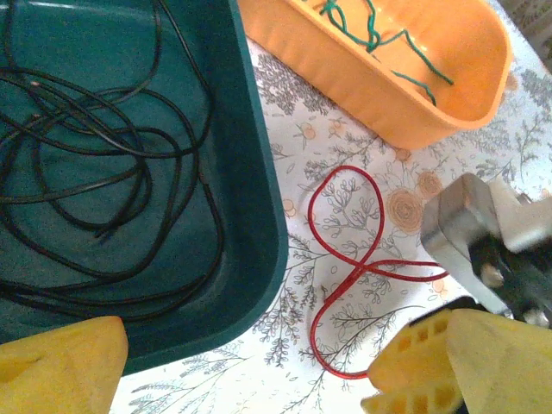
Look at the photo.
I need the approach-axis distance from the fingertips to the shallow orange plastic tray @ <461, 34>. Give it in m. approx. 0.296 m
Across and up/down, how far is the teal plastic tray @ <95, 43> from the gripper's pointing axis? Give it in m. 0.126 m left; 0.073 m up
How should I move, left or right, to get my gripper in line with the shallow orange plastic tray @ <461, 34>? right
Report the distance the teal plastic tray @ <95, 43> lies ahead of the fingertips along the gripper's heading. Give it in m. approx. 0.180 m
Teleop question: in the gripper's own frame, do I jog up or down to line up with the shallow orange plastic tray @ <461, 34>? up
